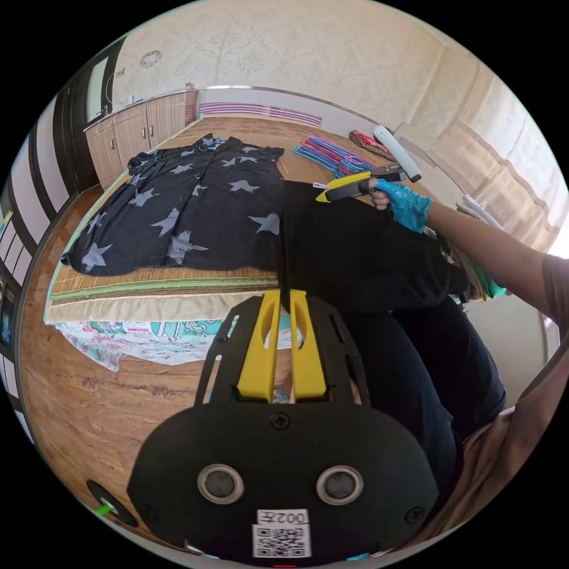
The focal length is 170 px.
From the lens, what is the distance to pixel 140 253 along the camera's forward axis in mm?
218

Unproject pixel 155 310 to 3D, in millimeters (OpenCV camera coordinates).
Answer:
(-193, 30, 199)

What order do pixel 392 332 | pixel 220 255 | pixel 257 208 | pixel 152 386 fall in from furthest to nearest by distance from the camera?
pixel 152 386, pixel 257 208, pixel 220 255, pixel 392 332

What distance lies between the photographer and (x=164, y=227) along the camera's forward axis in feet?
0.83

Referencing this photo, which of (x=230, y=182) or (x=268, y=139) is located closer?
(x=230, y=182)

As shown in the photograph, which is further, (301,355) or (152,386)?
(152,386)

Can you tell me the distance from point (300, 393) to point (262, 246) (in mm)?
263

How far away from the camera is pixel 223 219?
30.1cm

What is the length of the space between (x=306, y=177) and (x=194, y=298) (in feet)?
1.69

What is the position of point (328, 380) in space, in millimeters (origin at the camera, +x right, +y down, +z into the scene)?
(17, 38, 64)

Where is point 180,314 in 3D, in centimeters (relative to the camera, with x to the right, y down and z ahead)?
(-15.2, 3.5, 20.8)

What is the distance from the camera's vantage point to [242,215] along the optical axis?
31.9cm

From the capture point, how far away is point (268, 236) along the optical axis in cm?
30.3

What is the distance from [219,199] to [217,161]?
265mm

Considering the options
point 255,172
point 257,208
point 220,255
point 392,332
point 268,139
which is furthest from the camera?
point 268,139

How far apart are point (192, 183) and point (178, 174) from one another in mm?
121

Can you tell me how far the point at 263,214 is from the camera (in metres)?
0.34

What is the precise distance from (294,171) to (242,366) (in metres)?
0.62

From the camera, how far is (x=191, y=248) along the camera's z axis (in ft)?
0.81

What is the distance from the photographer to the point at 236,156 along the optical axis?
0.48 metres

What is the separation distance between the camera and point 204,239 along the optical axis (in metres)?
0.27

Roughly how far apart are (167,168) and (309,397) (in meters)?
0.70

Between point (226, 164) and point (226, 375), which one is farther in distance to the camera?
point (226, 164)
